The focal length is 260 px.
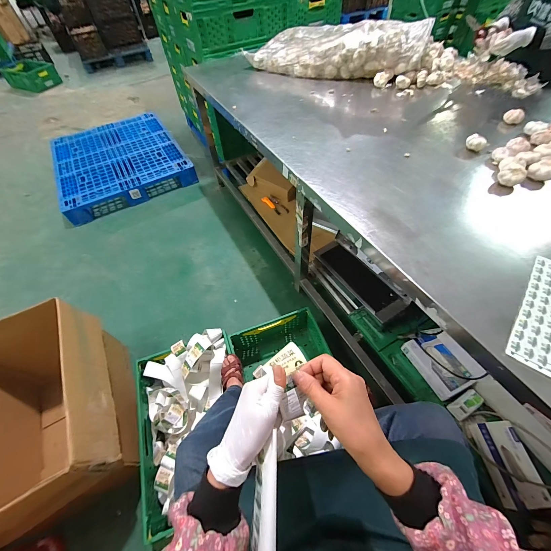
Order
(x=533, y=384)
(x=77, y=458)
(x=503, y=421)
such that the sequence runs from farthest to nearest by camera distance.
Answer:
(x=503, y=421)
(x=77, y=458)
(x=533, y=384)

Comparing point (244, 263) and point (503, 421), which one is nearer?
point (503, 421)

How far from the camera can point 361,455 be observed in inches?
10.31

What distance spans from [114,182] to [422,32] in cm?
197.8

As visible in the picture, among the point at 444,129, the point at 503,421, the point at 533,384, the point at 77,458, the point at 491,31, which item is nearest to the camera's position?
the point at 533,384

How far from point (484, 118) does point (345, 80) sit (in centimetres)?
65.4

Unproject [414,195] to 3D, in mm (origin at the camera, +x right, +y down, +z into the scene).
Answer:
(406, -233, 747)

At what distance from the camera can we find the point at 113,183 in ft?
6.104

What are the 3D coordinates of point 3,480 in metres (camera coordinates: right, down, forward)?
(-0.965, 0.728, 0.910)

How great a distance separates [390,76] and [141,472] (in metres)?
1.869

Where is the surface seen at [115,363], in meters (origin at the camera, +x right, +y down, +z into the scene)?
(-0.722, 0.395, 1.155)

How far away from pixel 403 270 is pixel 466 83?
3.959 ft

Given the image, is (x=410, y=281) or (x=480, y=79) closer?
(x=410, y=281)

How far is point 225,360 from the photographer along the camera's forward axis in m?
1.043

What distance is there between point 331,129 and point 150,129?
1997 millimetres

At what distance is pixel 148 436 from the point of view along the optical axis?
3.196 feet

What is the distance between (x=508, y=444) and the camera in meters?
0.799

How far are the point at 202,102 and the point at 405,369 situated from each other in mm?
1775

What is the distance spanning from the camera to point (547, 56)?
106.5cm

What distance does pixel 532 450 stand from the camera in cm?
80.0

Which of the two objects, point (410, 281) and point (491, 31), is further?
point (491, 31)

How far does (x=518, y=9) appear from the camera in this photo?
113.1 centimetres

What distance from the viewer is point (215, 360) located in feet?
3.622
